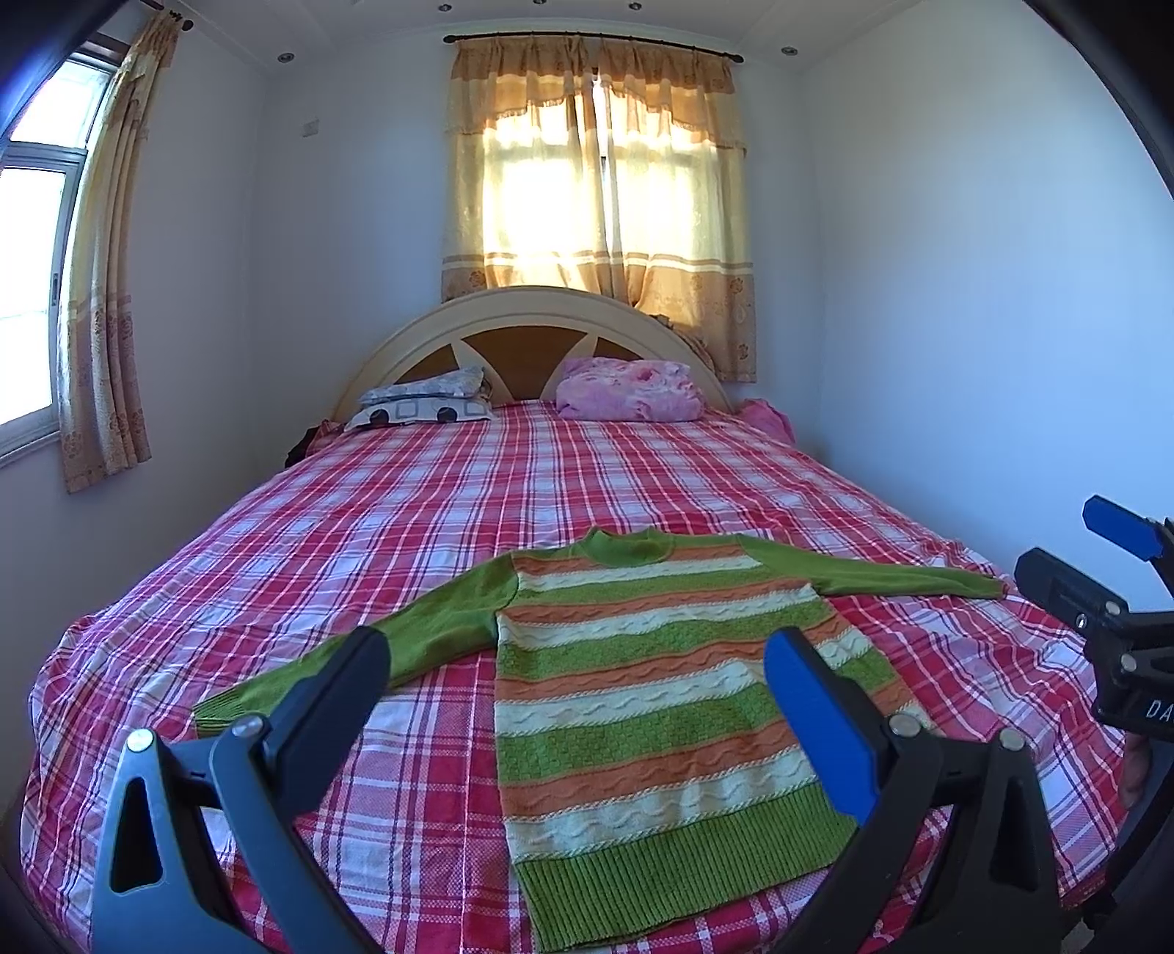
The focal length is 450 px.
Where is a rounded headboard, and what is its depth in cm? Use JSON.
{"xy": [519, 332], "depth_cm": 189.8}
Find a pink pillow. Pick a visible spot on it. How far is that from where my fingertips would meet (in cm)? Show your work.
Where the fingertips would meet: at (572, 617), depth ≈ 13.1 cm
Pink pillow: at (596, 389), depth ≈ 166.8 cm
Forward = object depth − fingertip depth = 166.8 − 13.1 = 153.7 cm
Right of the fingertips ≈ 9.0 cm
Down from the fingertips ≈ -45.7 cm
Straight-line distance = √(forward² + right² + down²) = √(153.7² + 9.0² + (-45.7)²) = 160.6 cm
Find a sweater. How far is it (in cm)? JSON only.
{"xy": [658, 787], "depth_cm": 28.9}
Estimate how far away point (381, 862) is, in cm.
22.5
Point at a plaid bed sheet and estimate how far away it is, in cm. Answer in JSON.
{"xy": [385, 514], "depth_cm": 81.2}
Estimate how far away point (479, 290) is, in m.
1.827
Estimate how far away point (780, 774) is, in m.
0.283
